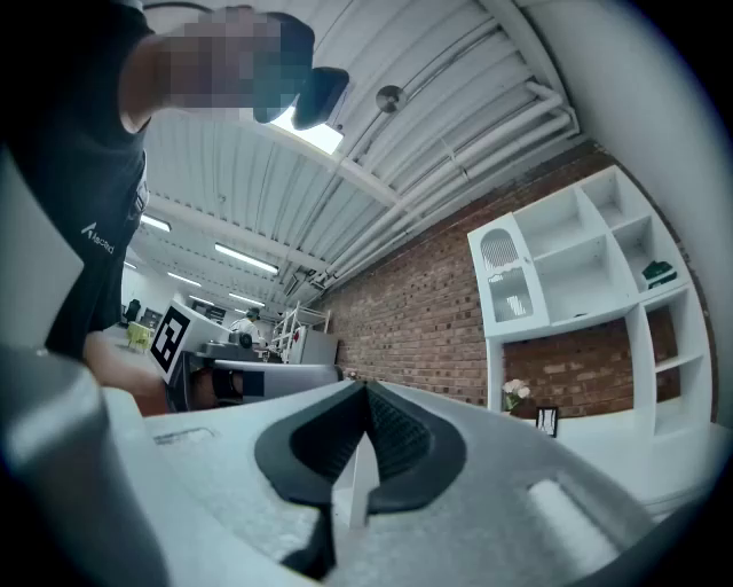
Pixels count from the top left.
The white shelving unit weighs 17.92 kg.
Say the depth of the brick wall at <412, 315>. Report lengths in m. Format: JSON
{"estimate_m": 1.7}

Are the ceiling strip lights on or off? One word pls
On

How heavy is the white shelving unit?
The white shelving unit weighs 17.92 kg.

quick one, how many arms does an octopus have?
An octopus has eight arms.

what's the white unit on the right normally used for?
It's normally used for storing and displaying things.

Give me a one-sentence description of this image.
A fisheye wrist view shows a gripper in the foreground, a person in a dark shirt with their face pixelated on the left, and a white shelving unit against a brick wall on the right.

